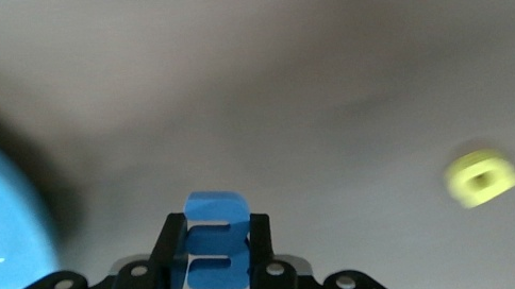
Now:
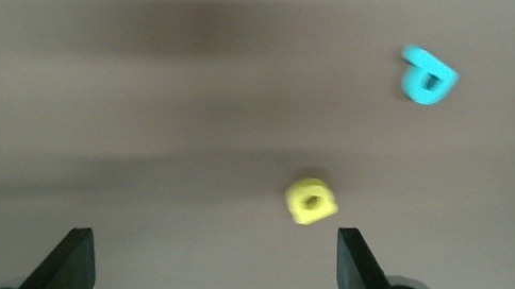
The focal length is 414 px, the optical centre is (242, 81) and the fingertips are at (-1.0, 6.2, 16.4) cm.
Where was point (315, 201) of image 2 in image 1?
[486, 178]
